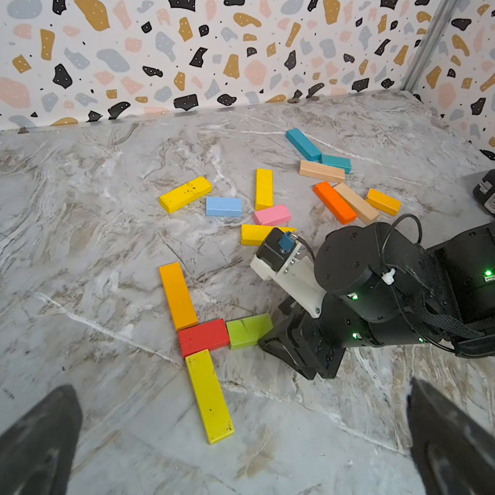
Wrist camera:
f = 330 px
left or right for the short red block at pixel [206, 336]
A) left B) right
=> A) left
Is the green block at pixel [246, 330] less than 60 cm from where the fingers end?
A) No B) Yes
=> B) Yes
